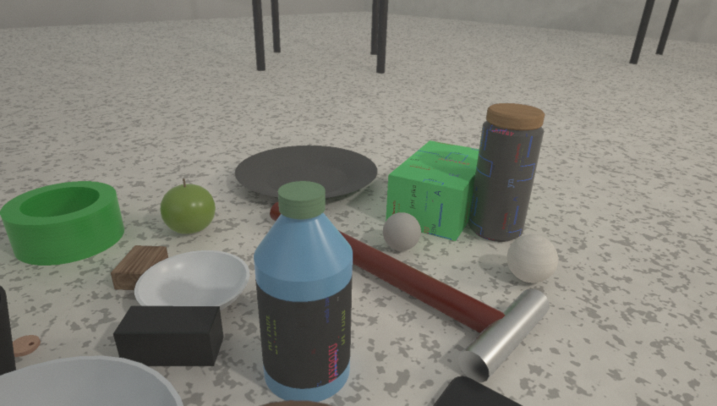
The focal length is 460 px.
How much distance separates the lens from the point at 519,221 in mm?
534

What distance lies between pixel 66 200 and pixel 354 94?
791 mm

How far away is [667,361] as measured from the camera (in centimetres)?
38.1

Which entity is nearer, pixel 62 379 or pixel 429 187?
pixel 62 379

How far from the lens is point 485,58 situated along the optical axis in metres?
1.79

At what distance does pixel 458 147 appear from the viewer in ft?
2.11

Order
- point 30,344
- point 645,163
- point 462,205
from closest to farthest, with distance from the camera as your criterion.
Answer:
point 30,344 → point 462,205 → point 645,163

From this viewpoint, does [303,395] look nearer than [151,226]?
Yes

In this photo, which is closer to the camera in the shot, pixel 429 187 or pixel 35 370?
pixel 35 370

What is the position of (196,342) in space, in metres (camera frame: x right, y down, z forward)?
(-0.123, 0.107, 0.352)

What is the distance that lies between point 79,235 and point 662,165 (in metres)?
0.87

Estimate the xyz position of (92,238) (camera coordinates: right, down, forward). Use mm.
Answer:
(-283, 37, 493)

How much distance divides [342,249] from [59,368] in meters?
0.20

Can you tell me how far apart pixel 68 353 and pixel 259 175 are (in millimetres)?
363

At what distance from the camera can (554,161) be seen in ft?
2.62

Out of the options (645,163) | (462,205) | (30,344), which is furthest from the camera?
(645,163)

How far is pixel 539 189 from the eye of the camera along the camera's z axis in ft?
2.25

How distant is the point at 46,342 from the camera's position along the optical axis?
38.3 cm

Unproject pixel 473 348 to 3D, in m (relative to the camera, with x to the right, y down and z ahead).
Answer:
(0.088, 0.111, 0.353)

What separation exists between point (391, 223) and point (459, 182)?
9.8cm

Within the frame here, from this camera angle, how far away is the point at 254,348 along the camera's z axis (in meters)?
0.38

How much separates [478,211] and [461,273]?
9.1 cm

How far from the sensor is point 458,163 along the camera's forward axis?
589 mm
